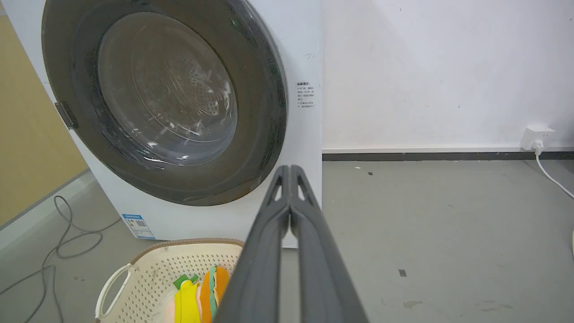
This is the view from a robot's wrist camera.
Input: what depth is point (217, 194) at
Output: 50.6 centimetres
Input: what depth is point (378, 194) at
Output: 84.8 centimetres
Input: what depth is point (273, 85) at
Output: 34.9 centimetres
Input: what depth is point (250, 38) at
Output: 31.9 centimetres
Input: what depth is point (448, 205) at
Output: 76.1 centimetres
Input: what depth is point (130, 155) at
Output: 50.7 centimetres
Input: Tell me the distance from the viewpoint to point (49, 233).
Output: 82.0 centimetres
